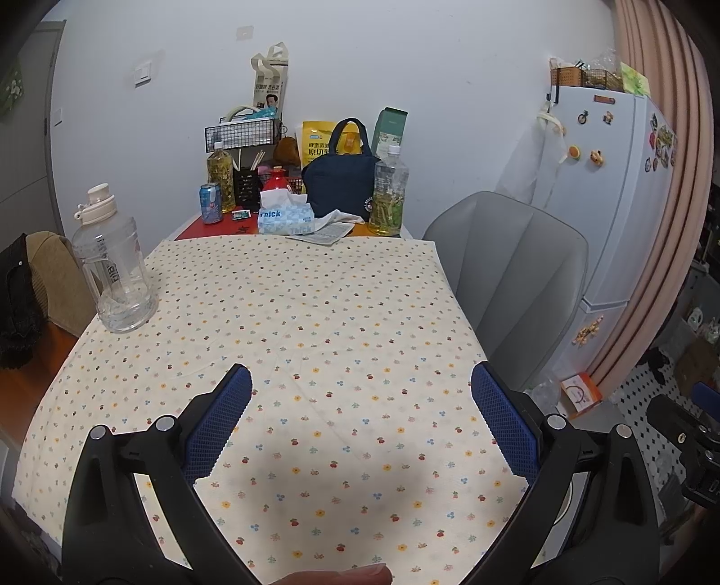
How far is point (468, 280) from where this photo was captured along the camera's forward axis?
2.391 ft

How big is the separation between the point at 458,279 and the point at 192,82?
1196mm

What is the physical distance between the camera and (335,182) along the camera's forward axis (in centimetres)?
70.1

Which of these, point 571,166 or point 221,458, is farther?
point 571,166

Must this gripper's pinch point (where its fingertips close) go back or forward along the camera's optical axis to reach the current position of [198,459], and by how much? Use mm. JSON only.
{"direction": "back", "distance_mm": 69}

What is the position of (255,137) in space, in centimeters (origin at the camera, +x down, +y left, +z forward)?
(-50.1, 34.7, 77.5)

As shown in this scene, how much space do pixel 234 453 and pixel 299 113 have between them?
1.039 metres

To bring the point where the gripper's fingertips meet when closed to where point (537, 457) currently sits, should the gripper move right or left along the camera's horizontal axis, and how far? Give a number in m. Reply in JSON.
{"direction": "right", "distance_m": 0.050}

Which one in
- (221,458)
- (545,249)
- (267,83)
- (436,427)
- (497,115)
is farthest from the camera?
(497,115)

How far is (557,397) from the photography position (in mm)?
817

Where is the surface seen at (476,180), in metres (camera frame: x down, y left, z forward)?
(-0.469, -0.509, 1.066)

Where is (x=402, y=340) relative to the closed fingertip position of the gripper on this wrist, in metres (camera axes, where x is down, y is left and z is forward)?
(0.040, -0.060, 0.255)

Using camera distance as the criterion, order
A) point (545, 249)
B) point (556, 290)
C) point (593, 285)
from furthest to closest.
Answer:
point (593, 285) → point (545, 249) → point (556, 290)

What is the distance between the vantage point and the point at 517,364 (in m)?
0.560

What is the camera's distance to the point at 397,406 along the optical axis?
29.3 cm

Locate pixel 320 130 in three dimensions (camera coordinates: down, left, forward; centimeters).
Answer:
(-49.7, 12.4, 77.1)

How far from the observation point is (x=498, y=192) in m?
1.089

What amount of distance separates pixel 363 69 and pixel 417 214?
0.647m

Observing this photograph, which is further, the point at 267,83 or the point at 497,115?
the point at 497,115

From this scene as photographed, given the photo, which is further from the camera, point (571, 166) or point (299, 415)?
point (571, 166)

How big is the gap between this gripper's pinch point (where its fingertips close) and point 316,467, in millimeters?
171

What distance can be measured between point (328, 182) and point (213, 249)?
13.56 inches

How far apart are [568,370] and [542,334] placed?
870mm

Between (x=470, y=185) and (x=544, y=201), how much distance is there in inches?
13.41

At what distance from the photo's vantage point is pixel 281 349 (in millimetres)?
350

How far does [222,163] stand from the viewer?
0.710 meters

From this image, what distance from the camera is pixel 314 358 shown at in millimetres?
343
